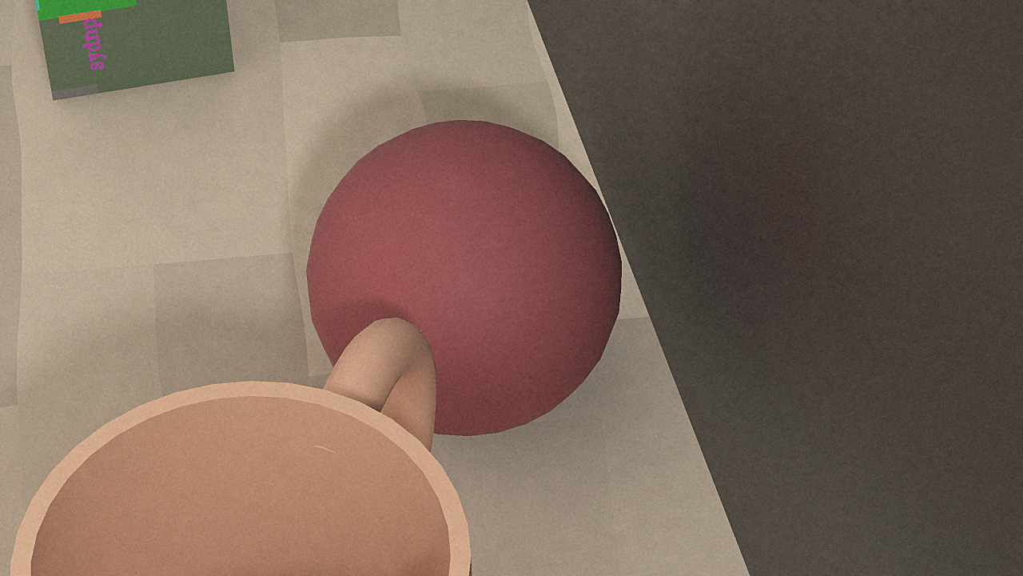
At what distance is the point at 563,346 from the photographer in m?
0.564

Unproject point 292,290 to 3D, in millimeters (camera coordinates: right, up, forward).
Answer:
(-42, 0, 620)

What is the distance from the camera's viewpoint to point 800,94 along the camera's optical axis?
0.471 m

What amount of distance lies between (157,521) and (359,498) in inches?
1.30

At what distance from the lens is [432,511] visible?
49.6 cm

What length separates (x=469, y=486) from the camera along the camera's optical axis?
58.8 cm

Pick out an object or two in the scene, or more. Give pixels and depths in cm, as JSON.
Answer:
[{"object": "mug", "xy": [262, 480], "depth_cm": 51.9}]

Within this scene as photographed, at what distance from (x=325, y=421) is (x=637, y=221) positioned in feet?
0.391

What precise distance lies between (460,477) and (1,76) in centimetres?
14.0

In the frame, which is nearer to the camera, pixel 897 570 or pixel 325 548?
pixel 897 570

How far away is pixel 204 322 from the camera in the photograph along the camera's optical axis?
615 mm

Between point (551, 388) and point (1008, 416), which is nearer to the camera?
point (1008, 416)

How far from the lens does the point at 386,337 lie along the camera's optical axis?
52.4cm

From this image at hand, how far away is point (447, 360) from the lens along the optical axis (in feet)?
1.833

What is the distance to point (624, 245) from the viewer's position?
62.3cm

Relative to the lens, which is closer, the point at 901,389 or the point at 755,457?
the point at 901,389

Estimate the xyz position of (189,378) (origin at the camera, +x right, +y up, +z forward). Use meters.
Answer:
(-0.060, -0.017, 0.606)
